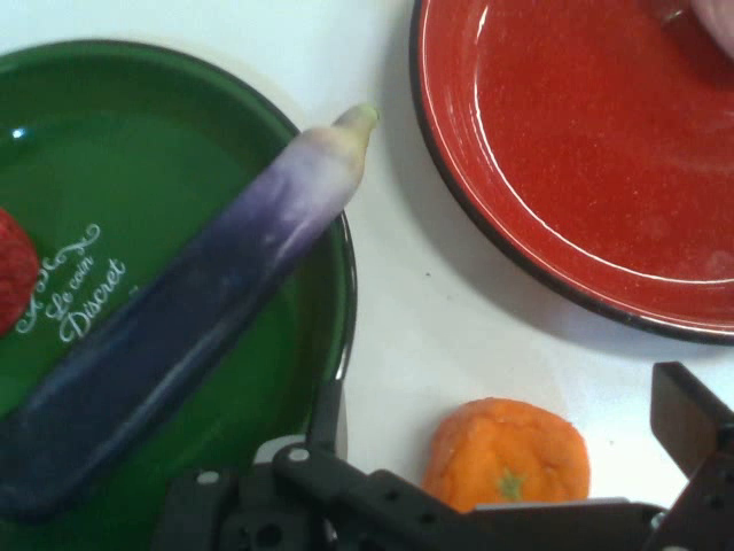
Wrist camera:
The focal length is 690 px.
Range to the eggplant @ (196, 333)?

23.5 cm.

What is the depth value of the point at (416, 327)?

28.6 cm.

How far does the eggplant @ (196, 333) sit from the point at (15, 370)?

9.6 cm.

Tell me the distance from the viewpoint to the point at (335, 344).

25.4 cm.

